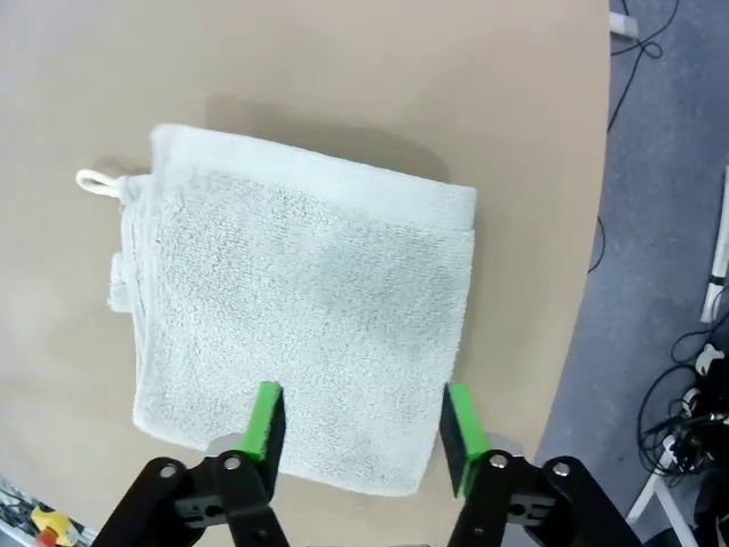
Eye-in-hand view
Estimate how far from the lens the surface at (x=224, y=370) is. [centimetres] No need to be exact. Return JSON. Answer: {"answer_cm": 19}
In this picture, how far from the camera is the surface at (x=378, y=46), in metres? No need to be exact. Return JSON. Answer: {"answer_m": 0.18}
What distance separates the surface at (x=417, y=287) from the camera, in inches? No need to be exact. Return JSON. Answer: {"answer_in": 7}
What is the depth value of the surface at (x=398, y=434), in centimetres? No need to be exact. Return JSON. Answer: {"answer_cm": 20}
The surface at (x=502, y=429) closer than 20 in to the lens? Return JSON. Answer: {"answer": true}
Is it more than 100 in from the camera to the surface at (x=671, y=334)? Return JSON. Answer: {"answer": false}
